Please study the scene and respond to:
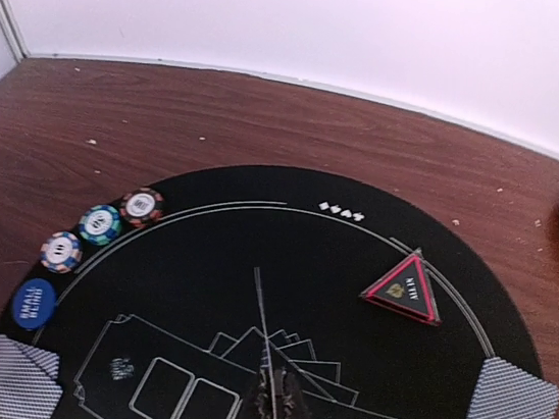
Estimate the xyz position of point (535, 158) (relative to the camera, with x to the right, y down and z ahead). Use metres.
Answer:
(0.343, -0.066, 0.374)

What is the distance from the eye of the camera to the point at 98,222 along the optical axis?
0.287m

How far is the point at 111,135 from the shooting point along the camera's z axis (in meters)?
0.376

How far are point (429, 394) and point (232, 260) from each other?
191mm

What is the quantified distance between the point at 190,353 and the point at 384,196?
224mm

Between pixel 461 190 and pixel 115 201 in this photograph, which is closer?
pixel 115 201

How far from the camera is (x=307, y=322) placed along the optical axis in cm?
25.3

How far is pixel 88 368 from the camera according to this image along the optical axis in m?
0.221

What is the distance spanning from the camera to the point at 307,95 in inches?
16.64

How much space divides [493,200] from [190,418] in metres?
0.355

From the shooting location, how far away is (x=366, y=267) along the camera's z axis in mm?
280

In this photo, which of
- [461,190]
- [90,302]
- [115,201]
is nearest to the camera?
[90,302]

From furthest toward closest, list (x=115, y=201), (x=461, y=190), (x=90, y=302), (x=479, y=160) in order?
(x=479, y=160), (x=461, y=190), (x=115, y=201), (x=90, y=302)

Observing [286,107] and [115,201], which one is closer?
[115,201]

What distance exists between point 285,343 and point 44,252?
0.752 ft

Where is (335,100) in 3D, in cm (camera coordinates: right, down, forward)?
(7.0, -13.7, 41.6)

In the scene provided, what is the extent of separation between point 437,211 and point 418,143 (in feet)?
0.321

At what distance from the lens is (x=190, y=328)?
247 mm

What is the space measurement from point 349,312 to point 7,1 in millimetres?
804

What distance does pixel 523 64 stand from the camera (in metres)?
0.323

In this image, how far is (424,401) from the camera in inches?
8.43

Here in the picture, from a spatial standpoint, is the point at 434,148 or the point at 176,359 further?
the point at 434,148

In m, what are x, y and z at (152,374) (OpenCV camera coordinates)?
(-0.093, 0.122, 0.223)
